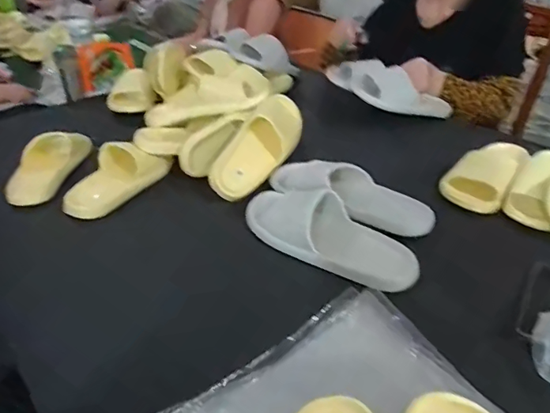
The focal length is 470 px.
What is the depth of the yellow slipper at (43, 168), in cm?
88.2
